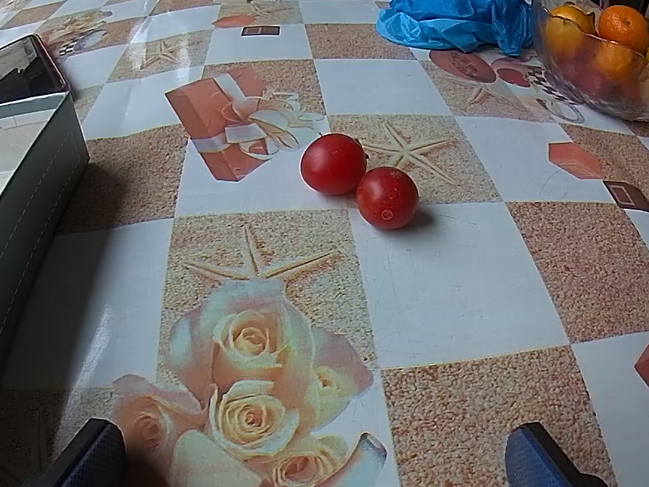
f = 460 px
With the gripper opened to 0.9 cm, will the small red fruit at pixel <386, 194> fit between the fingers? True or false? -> False.
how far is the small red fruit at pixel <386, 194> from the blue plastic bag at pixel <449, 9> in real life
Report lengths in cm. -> 19.8
